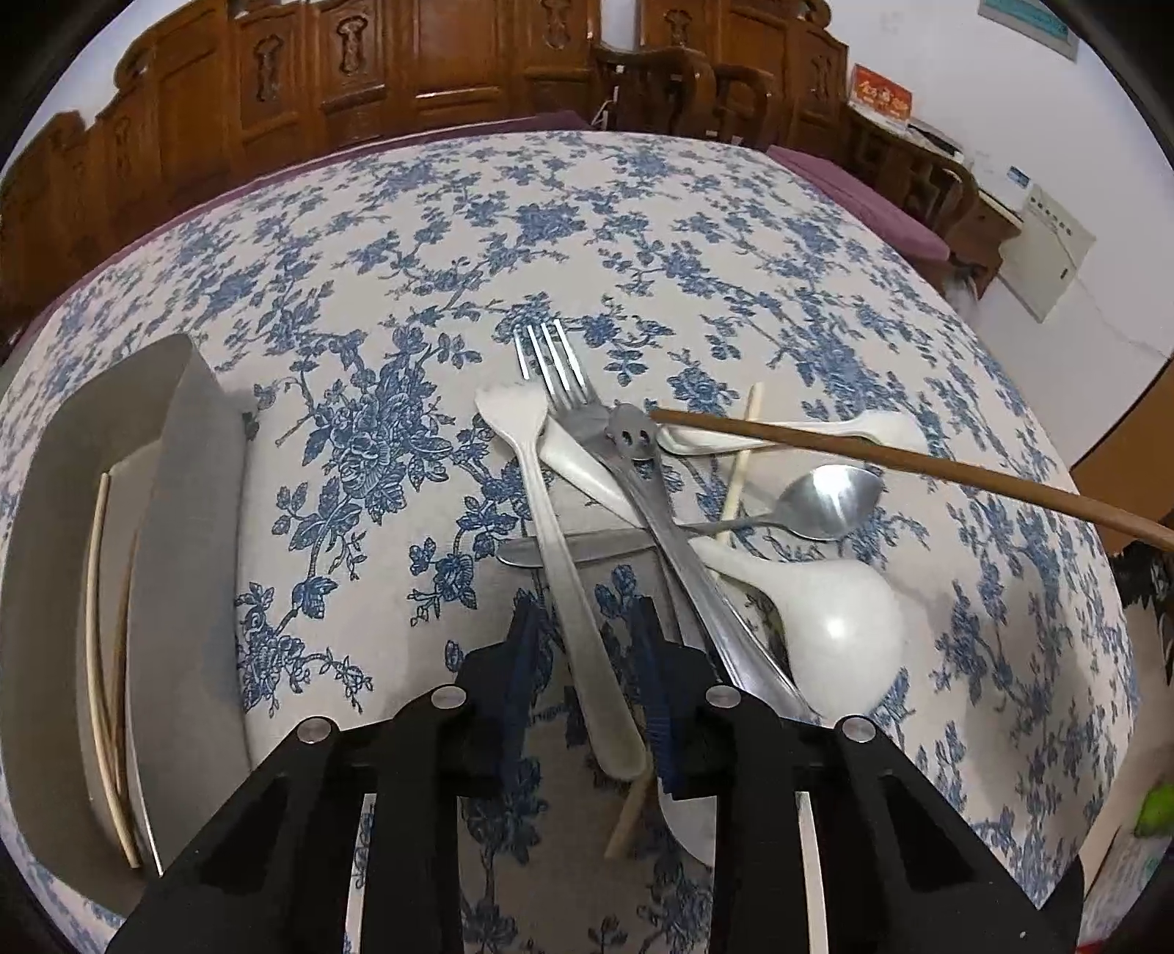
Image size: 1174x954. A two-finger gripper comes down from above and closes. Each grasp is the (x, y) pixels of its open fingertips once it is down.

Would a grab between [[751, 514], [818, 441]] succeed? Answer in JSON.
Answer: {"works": true}

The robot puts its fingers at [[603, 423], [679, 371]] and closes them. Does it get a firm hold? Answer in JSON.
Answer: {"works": false, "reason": "misses"}

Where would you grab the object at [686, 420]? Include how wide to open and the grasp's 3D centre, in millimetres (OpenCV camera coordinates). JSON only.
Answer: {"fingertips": [[704, 460], [769, 422]], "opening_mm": 36, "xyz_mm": [54, -21, 153]}

